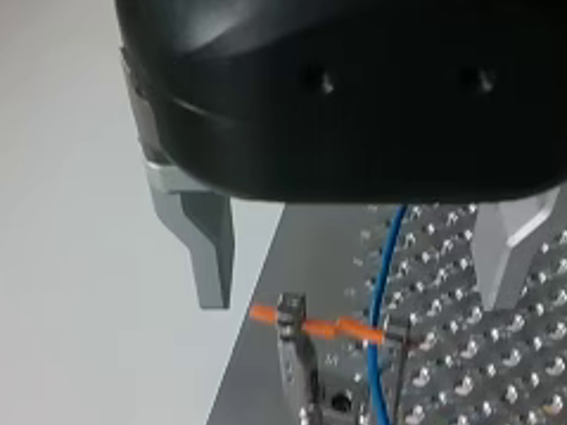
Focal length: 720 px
Where along the depth axis is the point at x=257, y=271, counting from the camera in centimetres? -> 39.9
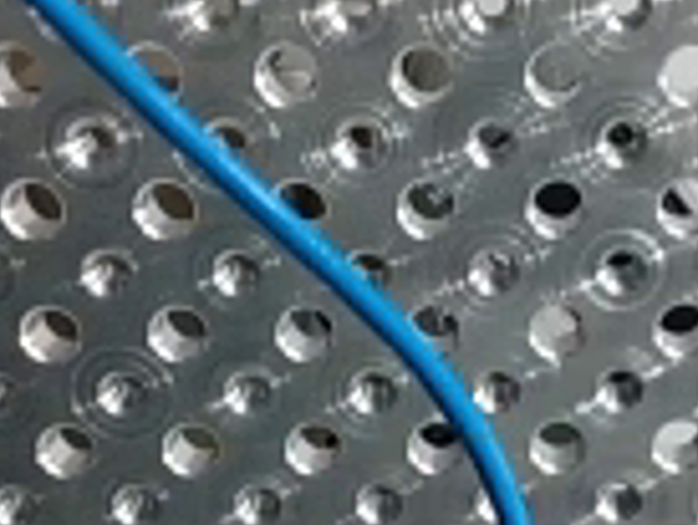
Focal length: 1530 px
Where along the depth axis is the point at x=257, y=313, counting from the camera in centimetres? -> 24.6
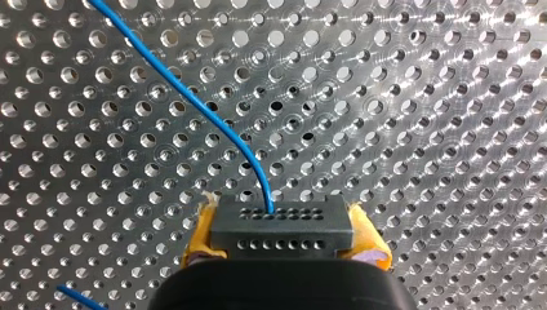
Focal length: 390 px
Where along the depth axis is the point at x=74, y=266, counting from the camera in centimetres? -> 27.8
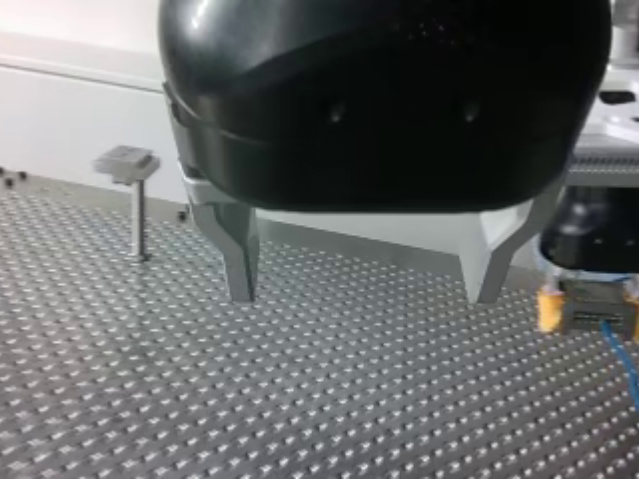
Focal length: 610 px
Where along the depth axis is the point at x=222, y=414, counting from the camera in centimetres? -> 41.7
